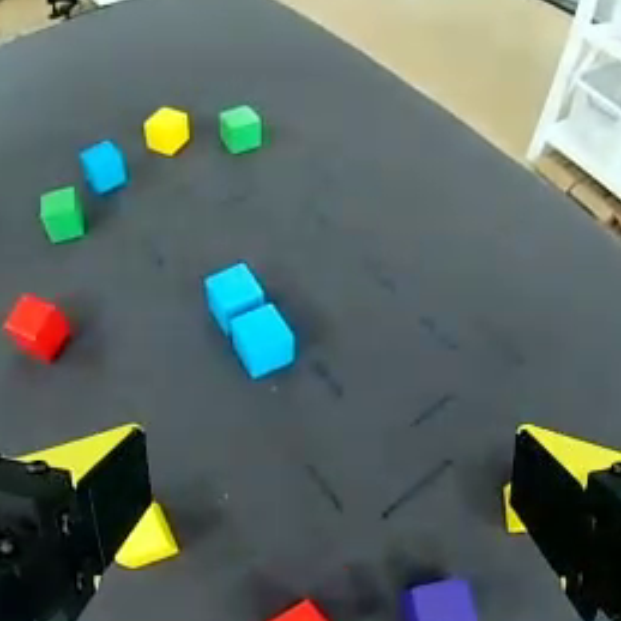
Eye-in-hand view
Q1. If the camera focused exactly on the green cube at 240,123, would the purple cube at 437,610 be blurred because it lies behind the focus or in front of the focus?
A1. In front of the focus.

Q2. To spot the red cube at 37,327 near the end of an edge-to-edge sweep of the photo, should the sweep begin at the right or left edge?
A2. Right.

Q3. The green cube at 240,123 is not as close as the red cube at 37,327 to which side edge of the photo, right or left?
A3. Left.

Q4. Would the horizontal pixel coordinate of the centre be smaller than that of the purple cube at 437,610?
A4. Yes.

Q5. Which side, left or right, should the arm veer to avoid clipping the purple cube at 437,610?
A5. Left.

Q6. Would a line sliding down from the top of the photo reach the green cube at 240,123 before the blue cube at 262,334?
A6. Yes.

